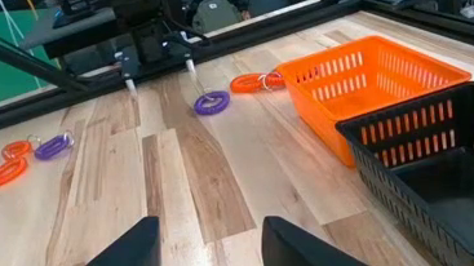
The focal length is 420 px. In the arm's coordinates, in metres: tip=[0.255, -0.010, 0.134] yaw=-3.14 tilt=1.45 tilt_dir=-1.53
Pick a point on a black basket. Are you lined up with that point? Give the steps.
Black basket: at (470, 155)
Going straight down, the gripper lands: below the image
Error right in the image ≈ 0.180 m
Error up in the image ≈ 0.199 m
Image right, in the arm's axes = (cos(yaw), sin(yaw)) = (cos(-3.14), sin(-3.14)) = (-1.000, -0.002)
Image up, in the arm's axes = (-sin(yaw), cos(yaw)) = (0.002, -1.000)
Move = error right × image right + error up × image up = 0.180 × (-1.000, -0.002) + 0.199 × (0.002, -1.000) = (-0.180, -0.199) m
Target = tip + move = (0.255, -0.010) + (-0.180, -0.199) = (0.075, -0.209) m
Distance to move = √((-0.180)² + (-0.199)²) = 0.268 m
Lined up (within 0.02 m)? 0.268 ≥ 0.02, so no
